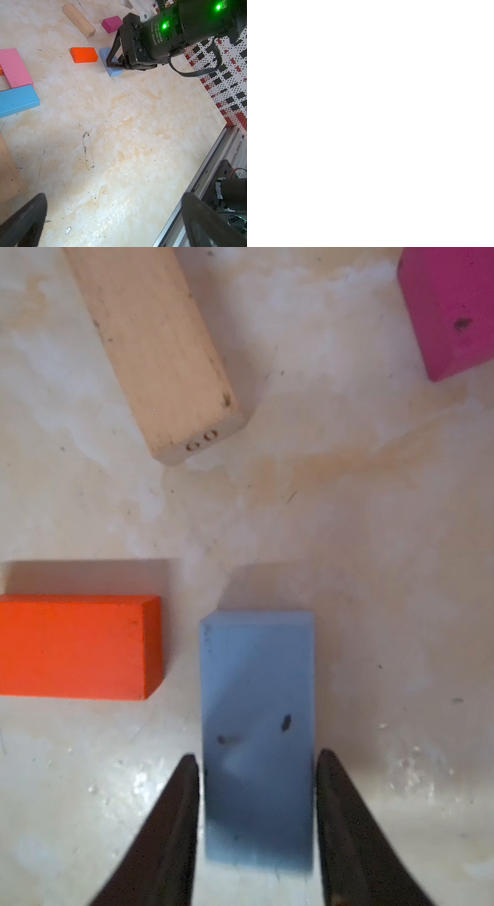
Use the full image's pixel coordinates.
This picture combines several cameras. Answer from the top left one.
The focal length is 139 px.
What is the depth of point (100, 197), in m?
0.209
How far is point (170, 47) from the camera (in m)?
0.191
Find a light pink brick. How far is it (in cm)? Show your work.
Location: (14, 67)
Edge pixels: (3, 49), (22, 86)
Span in the image = sqrt((22 - 3)^2 + (86 - 49)^2) = 42 px
Physical span: about 6.0 cm
Distance = focal length * physical span / span in the image = 139 * 6.0 / 42 = 19.9 cm
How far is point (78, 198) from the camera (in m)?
0.196
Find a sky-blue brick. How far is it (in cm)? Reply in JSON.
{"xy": [11, 101], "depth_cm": 18.5}
